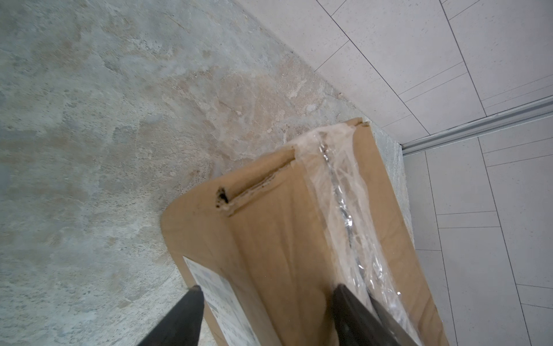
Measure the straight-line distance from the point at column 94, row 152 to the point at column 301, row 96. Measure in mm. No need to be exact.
318 mm
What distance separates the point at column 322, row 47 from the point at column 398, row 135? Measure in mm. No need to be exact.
421 mm
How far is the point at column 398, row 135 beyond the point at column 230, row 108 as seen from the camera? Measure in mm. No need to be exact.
374 mm
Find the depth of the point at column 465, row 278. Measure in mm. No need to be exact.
511 mm
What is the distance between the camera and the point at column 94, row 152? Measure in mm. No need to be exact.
170 mm
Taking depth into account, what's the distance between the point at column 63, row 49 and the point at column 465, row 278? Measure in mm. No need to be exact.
858 mm
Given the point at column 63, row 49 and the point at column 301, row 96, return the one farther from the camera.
the point at column 301, row 96
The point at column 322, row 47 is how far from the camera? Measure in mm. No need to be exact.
394 mm
